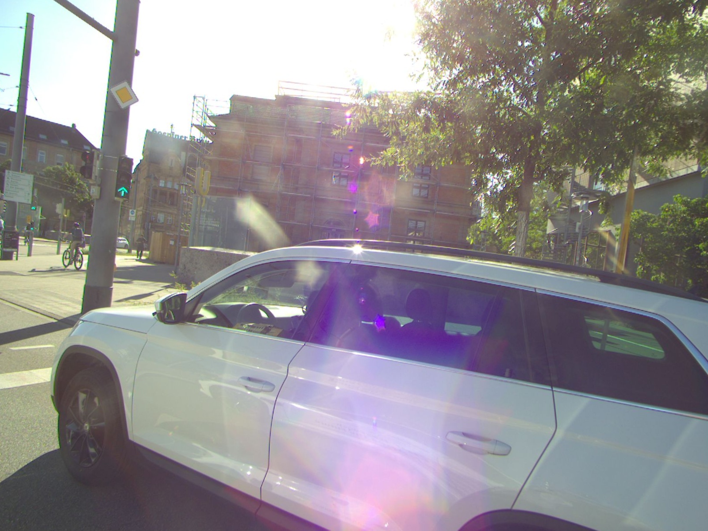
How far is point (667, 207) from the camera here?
63.5 ft

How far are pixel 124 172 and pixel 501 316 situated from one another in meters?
8.94

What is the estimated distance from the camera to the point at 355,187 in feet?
107

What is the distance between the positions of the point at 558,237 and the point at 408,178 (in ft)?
84.8

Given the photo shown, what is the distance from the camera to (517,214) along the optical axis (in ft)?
16.5

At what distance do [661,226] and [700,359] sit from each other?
2337 cm

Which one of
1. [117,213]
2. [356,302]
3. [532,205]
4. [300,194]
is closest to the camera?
[356,302]

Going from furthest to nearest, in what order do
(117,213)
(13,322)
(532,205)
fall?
(117,213) → (13,322) → (532,205)

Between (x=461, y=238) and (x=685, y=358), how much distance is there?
106 ft

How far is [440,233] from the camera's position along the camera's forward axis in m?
32.9

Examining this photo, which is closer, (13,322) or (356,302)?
(356,302)

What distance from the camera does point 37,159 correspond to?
75800 mm

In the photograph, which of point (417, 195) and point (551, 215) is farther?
point (417, 195)

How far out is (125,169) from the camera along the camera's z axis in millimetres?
8760

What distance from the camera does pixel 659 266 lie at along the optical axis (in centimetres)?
1952

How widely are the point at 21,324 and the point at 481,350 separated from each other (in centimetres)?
789

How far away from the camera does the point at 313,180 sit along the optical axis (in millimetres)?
32696

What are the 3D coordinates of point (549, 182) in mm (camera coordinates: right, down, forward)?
(2211, -894, 4928)

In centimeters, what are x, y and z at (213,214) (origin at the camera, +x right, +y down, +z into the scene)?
(-786, -274, 2458)

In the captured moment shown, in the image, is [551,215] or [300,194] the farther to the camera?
[300,194]

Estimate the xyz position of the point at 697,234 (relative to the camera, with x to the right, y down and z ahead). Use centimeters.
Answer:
(1493, -131, 1888)

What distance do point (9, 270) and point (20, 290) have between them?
18.5ft

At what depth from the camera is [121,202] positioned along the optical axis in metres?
8.87
